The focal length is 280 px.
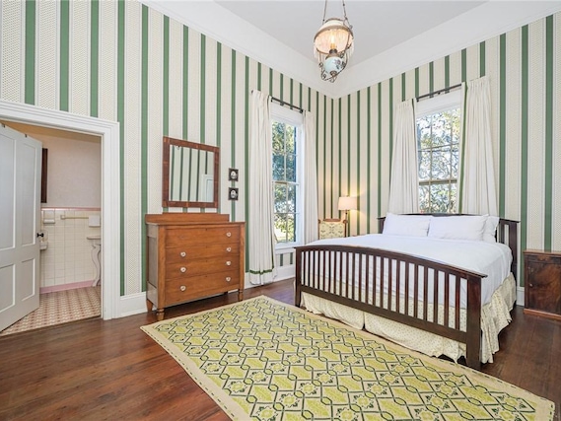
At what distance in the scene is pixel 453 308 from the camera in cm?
198

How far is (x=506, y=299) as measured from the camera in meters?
2.79

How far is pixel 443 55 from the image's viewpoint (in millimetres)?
3931

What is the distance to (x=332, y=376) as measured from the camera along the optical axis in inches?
71.1

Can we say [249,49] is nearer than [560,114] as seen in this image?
No

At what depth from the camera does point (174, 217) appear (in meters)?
3.36

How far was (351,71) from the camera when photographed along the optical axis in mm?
5099

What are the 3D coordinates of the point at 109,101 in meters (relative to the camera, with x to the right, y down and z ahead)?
(-1.78, -1.15, 2.99)

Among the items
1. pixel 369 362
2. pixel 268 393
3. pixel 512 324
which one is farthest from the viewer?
pixel 512 324

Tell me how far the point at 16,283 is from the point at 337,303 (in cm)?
319

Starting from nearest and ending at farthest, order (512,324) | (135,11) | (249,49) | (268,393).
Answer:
(268,393), (512,324), (135,11), (249,49)

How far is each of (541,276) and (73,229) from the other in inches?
242

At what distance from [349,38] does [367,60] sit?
308 centimetres

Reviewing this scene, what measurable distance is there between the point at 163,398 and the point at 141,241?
6.32 ft

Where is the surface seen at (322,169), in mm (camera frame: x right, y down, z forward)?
(833, -803, 5316)

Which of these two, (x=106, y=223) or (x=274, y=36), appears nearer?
(x=106, y=223)

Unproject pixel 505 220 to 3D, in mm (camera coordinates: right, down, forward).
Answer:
(2789, 122, 3282)

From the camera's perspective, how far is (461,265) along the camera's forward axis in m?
1.97

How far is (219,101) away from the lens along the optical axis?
3.82 metres

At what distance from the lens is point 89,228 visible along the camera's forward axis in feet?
14.6

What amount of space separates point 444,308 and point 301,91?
4135mm

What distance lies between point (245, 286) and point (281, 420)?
2.63 meters

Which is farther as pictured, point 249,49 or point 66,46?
point 249,49
